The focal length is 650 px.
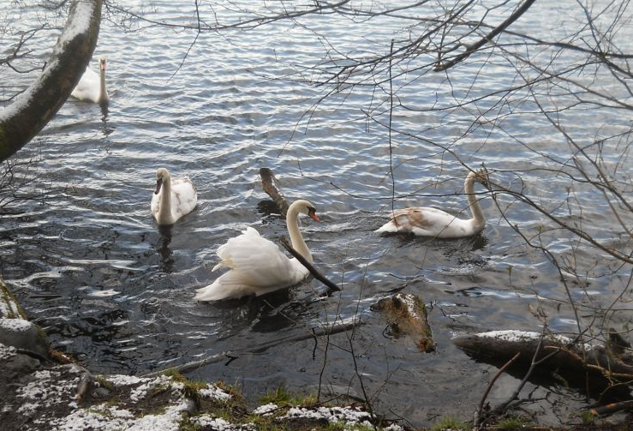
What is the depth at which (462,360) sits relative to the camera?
19.6 feet

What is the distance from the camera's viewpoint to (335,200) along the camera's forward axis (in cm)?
947

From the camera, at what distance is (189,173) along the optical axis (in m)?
10.0

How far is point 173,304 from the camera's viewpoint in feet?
22.2

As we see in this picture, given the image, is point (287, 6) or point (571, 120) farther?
point (287, 6)

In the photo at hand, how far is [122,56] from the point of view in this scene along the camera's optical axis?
15139 millimetres

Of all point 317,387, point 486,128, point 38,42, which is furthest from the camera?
point 38,42

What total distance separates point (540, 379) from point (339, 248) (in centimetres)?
327

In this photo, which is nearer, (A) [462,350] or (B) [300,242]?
(A) [462,350]

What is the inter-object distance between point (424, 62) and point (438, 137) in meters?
2.89

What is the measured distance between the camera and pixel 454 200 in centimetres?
1012

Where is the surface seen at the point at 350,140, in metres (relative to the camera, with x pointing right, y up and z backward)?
(0.61, 1.33, -11.46)

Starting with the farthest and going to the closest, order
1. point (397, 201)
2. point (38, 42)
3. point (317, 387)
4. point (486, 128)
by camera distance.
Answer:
point (38, 42) > point (486, 128) > point (397, 201) > point (317, 387)

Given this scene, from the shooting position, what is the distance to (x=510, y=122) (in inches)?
473

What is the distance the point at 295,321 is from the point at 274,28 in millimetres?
12674

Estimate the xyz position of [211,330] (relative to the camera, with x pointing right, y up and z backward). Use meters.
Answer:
(-1.04, -1.14, -6.45)

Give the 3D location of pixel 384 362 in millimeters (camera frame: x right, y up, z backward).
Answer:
(623, -1355, -5919)

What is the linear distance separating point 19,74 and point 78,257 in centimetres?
738

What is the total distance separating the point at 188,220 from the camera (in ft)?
28.5

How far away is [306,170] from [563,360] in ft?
18.3

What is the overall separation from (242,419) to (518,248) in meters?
5.17

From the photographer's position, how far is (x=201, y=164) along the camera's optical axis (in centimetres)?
1031
